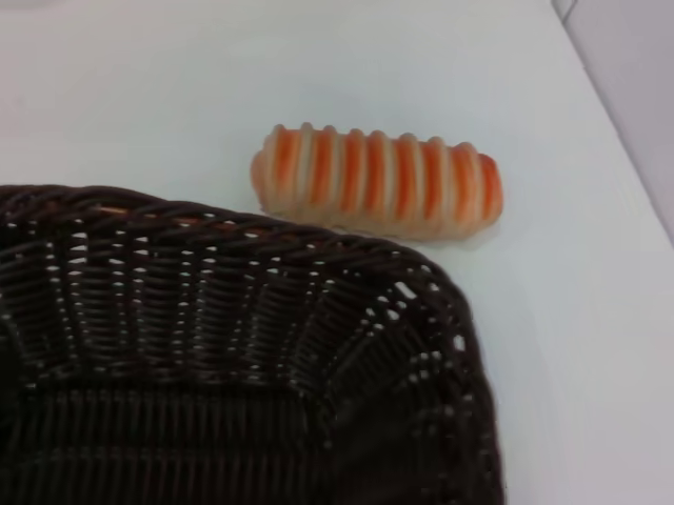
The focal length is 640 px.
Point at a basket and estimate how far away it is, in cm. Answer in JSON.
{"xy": [200, 352], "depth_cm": 28.0}
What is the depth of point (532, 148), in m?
0.446
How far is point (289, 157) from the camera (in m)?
0.331
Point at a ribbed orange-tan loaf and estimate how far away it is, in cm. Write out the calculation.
Position in the image: (408, 188)
Edges: (251, 167), (503, 197)
Span in the image = sqrt((503 - 251)^2 + (197 - 167)^2) = 254 px
Real span: about 14.3 cm
Depth = focal length * real span / span in the image = 640 * 14.3 / 254 = 36.0 cm
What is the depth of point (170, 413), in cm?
28.0
